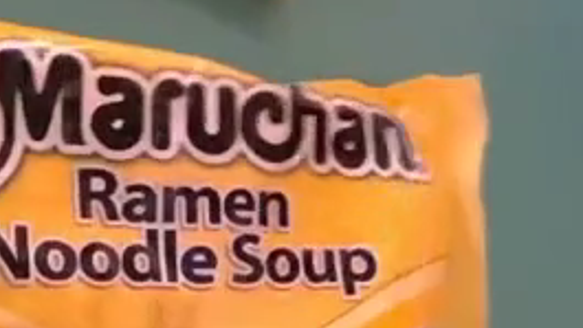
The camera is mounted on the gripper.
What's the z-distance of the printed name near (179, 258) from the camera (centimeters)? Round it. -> ~12 cm
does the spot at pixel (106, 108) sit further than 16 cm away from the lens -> no
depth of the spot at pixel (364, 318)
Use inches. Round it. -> ~5 in
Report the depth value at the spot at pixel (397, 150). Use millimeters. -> ~144 mm
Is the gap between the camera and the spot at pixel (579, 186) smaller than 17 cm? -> no
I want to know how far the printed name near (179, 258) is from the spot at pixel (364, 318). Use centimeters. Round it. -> ~4 cm
